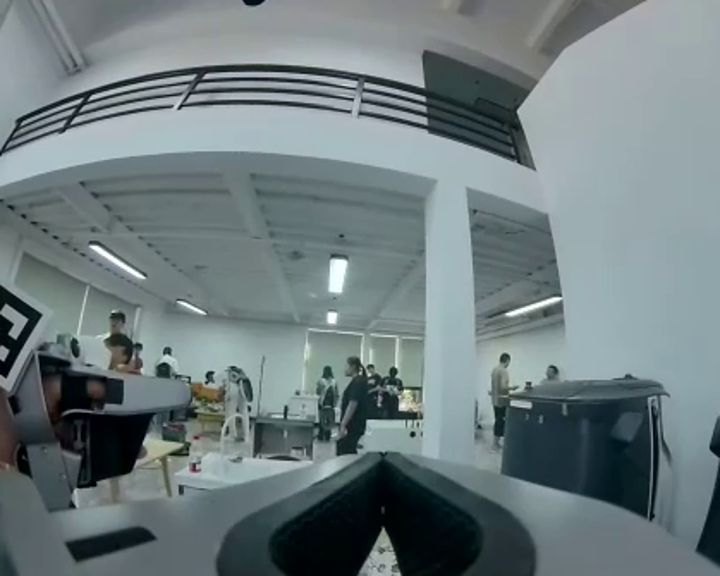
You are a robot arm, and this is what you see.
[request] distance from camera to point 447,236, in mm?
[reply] roughly 1518 mm
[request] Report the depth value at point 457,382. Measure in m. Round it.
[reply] roughly 1.23 m
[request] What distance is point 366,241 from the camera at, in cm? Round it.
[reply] roughly 304 cm
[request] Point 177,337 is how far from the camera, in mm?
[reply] roughly 4822 mm
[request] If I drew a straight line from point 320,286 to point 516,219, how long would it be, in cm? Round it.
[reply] roughly 329 cm
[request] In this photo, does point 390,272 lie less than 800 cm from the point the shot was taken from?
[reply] yes
